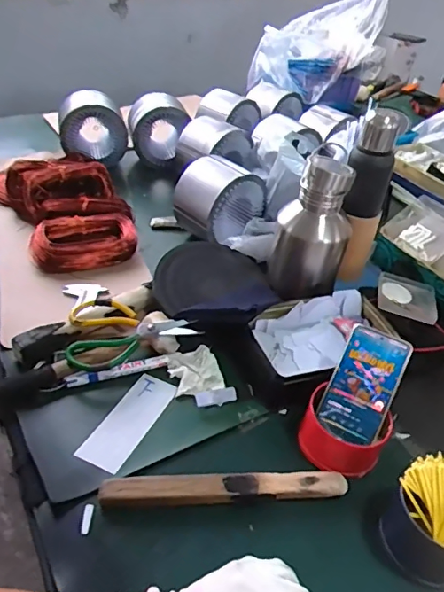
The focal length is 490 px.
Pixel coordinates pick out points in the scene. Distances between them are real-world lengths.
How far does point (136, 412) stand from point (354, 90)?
125.1 cm

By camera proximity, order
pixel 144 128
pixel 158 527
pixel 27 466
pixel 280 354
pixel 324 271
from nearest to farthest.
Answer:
pixel 158 527 < pixel 27 466 < pixel 280 354 < pixel 324 271 < pixel 144 128

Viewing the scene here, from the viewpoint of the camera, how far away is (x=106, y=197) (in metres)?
1.055

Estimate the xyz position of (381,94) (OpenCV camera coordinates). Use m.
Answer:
(0.611, -0.772, 1.881)

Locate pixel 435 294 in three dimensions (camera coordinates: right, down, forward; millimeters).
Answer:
(374, -2, 856)

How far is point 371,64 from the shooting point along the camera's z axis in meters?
1.433

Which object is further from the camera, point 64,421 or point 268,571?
point 64,421

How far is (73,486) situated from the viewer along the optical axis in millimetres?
560

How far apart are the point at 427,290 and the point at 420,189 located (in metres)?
0.408

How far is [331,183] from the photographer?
75.1 centimetres

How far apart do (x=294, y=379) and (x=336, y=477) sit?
0.128 metres

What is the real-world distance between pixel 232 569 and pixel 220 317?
15.26 inches

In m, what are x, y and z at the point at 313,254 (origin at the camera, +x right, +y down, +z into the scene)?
(0.149, -0.067, 0.800)

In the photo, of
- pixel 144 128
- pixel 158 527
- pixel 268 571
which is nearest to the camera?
pixel 268 571

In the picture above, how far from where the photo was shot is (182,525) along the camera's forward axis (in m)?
0.535

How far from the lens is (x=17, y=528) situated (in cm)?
129.6

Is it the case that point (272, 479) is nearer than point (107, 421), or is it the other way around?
point (272, 479)

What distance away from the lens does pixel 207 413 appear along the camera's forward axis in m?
0.656

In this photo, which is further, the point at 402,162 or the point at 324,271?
the point at 402,162

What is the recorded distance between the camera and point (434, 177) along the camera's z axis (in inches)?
46.90

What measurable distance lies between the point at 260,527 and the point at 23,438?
1.005 feet

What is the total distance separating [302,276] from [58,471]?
0.469 meters

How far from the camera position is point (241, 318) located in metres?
0.690
